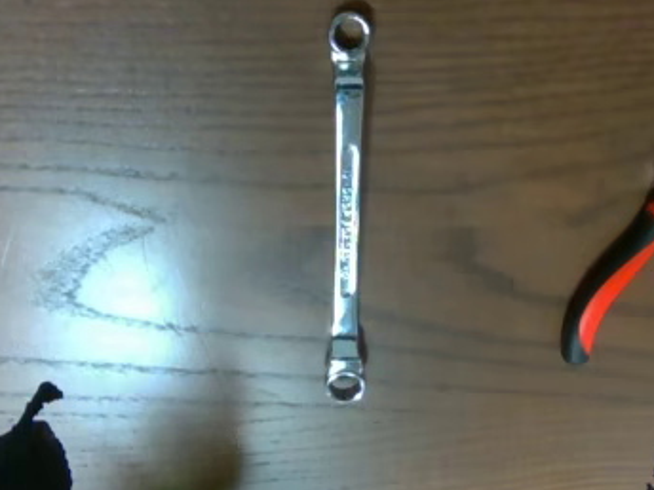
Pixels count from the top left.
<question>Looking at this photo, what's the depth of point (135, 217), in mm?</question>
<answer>254 mm</answer>
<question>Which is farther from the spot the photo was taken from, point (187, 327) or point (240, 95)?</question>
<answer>point (187, 327)</answer>
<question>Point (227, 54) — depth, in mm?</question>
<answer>232 mm</answer>
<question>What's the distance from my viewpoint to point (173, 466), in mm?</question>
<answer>302 mm</answer>
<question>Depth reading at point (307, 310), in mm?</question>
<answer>274 mm</answer>
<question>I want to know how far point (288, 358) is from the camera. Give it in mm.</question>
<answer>282 mm</answer>
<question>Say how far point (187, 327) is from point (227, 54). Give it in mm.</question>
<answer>118 mm</answer>
